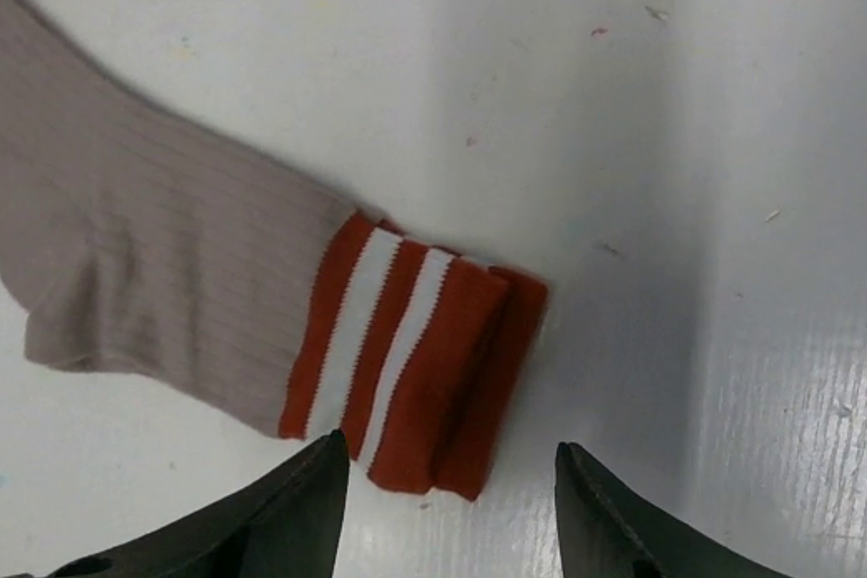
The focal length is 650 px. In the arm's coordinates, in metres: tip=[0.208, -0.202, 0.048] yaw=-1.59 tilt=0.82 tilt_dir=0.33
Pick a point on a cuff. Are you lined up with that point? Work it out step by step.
Cuff: pixel (427, 374)
Where the gripper would land, going straight down: (498, 427)
Gap right in the image ≈ -0.018 m
Gap up in the image ≈ 0.016 m
Image right, in the arm's axes = (cos(yaw), sin(yaw)) = (cos(-1.59), sin(-1.59)) = (-0.019, -1.000)
Image up, in the arm's axes = (-sin(yaw), cos(yaw)) = (1.000, -0.019)
Move = gap right * image right + gap up * image up = -0.018 * (-0.019, -1.000) + 0.016 * (1.000, -0.019) = (0.016, 0.018) m
New position = tip + move = (0.208, -0.202) + (0.016, 0.018) = (0.224, -0.184) m
Distance to move = sqrt(0.016^2 + 0.018^2) = 0.024 m
Lined up (within 0.02 m)? 0.024 >= 0.02, so no
